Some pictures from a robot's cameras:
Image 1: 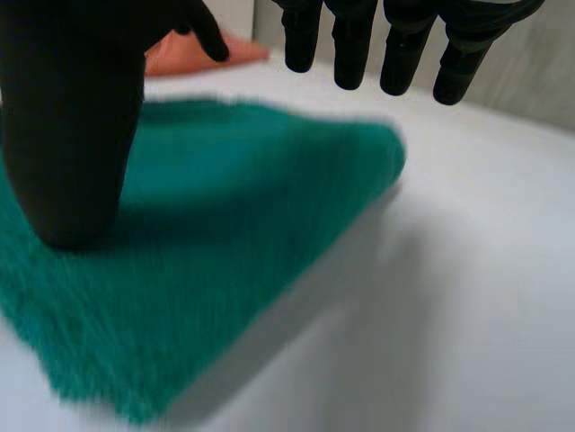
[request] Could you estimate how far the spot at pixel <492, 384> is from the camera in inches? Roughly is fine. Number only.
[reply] 5
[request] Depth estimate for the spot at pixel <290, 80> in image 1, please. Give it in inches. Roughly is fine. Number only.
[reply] 21
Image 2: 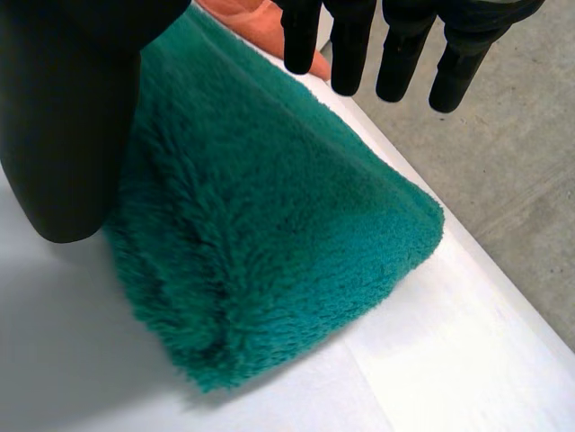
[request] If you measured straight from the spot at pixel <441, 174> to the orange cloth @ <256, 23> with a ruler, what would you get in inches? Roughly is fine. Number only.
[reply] 17
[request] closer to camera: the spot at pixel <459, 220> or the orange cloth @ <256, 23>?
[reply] orange cloth @ <256, 23>
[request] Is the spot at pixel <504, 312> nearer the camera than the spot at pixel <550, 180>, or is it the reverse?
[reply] spot at pixel <504, 312>
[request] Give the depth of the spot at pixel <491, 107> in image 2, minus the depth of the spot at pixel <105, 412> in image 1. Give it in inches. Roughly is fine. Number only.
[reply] 20
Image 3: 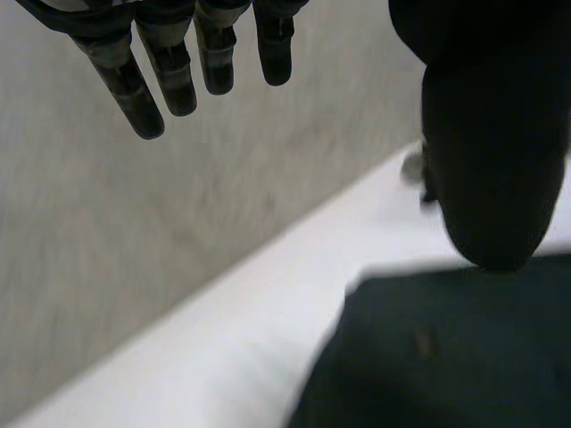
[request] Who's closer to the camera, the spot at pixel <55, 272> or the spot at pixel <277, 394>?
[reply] spot at pixel <277, 394>
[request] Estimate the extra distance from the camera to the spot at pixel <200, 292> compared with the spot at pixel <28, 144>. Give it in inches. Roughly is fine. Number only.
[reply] 5
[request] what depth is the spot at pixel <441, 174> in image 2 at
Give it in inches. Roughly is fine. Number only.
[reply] 26
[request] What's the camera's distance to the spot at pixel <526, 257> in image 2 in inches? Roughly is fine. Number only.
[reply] 22
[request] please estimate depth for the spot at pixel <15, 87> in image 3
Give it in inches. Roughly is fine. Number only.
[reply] 20
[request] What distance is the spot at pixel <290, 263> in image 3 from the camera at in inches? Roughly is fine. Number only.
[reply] 23
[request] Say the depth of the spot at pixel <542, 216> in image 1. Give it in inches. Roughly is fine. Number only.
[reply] 10
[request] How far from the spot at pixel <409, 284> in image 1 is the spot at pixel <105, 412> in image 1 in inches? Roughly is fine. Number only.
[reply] 6
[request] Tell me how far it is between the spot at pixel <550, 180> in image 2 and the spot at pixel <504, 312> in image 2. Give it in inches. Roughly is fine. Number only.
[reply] 12
